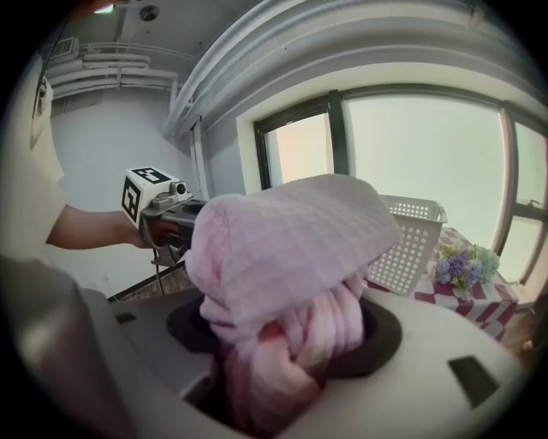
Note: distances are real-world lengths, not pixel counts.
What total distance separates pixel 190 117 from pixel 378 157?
203.2cm

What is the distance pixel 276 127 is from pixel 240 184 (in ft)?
2.508

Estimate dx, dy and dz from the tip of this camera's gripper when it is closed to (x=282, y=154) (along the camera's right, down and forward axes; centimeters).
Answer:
(9.3, -77.9, 127.7)

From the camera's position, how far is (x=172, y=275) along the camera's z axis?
1.610 metres

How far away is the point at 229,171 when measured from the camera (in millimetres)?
1490

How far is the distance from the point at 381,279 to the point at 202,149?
231.2 cm

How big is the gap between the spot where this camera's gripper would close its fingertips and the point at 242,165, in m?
1.424

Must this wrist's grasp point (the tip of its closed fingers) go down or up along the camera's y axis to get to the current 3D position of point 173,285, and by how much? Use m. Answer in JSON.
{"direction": "down", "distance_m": 0.888}

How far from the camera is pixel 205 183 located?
5.323ft

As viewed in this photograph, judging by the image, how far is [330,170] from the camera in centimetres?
111.0

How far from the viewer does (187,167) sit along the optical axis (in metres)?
1.798

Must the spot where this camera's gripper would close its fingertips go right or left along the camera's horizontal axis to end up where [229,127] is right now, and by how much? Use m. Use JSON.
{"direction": "left", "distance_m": 0.537}

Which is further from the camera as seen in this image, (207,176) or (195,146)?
(207,176)

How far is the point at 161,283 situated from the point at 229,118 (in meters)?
2.434

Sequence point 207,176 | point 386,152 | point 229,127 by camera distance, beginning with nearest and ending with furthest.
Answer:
point 386,152
point 229,127
point 207,176

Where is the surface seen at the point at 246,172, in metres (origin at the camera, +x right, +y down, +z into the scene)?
(-0.328, -0.513, 1.387)

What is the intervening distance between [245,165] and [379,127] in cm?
136.3

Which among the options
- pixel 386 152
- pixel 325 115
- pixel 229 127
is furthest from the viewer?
pixel 229 127

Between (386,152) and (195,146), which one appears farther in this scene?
(195,146)

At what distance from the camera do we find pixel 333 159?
1018 millimetres

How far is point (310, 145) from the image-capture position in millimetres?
1158

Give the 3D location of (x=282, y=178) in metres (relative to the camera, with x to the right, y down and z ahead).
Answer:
(0.079, -0.471, 1.491)

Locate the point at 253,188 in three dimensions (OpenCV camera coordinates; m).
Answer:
(-0.257, -0.361, 1.504)

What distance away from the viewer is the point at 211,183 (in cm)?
188.5

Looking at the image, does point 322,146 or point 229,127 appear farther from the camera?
point 229,127

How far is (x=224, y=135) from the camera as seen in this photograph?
4.489 feet

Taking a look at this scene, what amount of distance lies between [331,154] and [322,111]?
419 mm
